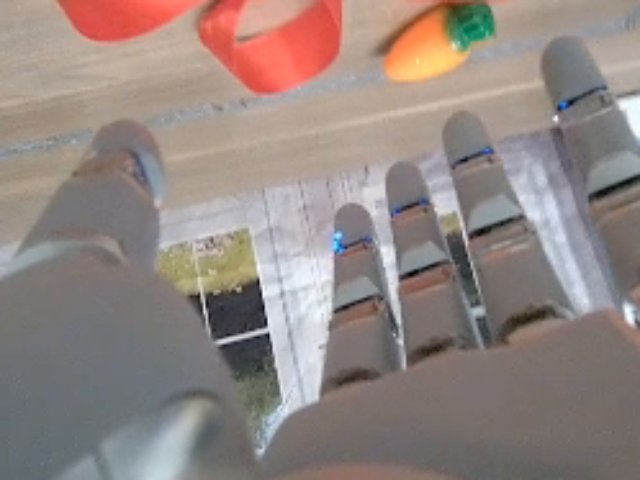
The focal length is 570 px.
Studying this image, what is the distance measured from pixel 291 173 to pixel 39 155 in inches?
11.75

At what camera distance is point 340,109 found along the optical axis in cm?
56.7

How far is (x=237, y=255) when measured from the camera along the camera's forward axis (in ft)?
2.439

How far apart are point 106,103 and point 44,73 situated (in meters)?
0.064

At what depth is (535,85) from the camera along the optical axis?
2.034ft

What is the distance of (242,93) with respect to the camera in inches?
19.11

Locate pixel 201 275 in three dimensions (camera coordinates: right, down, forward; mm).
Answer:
(-151, 42, 738)

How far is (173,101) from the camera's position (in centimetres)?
47.2

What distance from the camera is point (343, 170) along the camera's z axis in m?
0.761

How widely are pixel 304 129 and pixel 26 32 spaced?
294mm

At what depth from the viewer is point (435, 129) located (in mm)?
683

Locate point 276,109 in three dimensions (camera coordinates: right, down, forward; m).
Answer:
(-0.041, -0.113, 0.533)

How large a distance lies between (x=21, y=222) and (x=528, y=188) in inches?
25.18

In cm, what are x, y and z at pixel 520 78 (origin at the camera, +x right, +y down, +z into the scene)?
(20.9, -15.6, 59.0)

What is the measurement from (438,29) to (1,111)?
0.331 m

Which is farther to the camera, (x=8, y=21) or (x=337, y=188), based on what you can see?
(x=337, y=188)

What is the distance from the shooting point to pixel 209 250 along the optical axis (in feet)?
2.442

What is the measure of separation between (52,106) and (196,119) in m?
0.121

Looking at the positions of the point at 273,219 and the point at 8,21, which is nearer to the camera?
the point at 8,21

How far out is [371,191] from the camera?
0.764 metres
